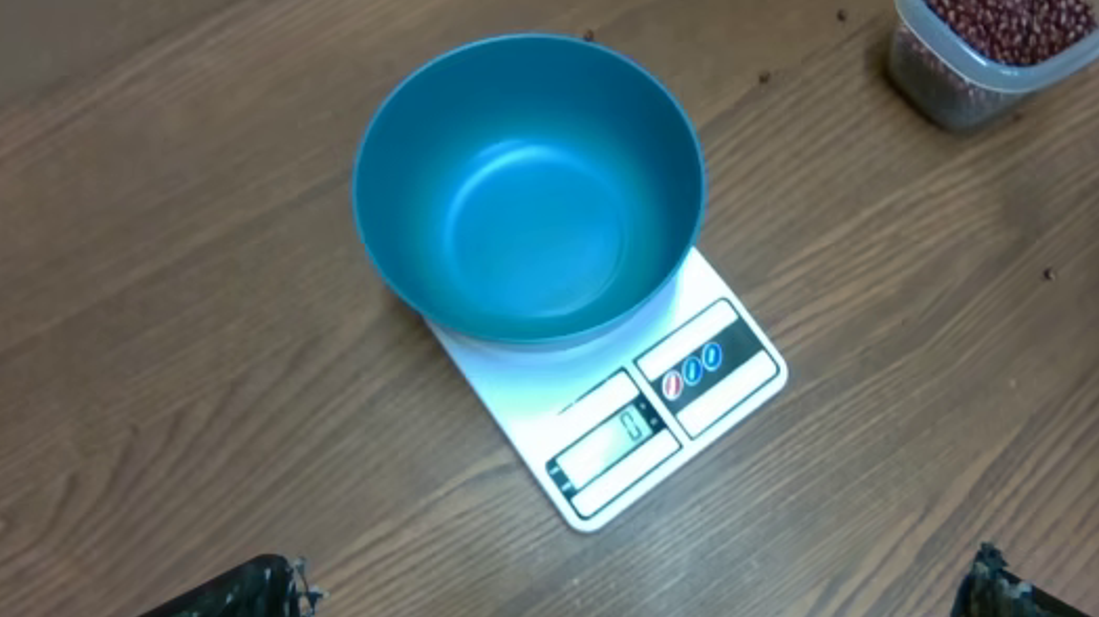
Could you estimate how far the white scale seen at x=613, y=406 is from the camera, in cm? 37.5 cm
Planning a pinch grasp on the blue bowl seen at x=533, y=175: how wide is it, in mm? 167 mm
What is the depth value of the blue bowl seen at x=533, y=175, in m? 0.393 m
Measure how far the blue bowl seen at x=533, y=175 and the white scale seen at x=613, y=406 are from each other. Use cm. 14.1 cm
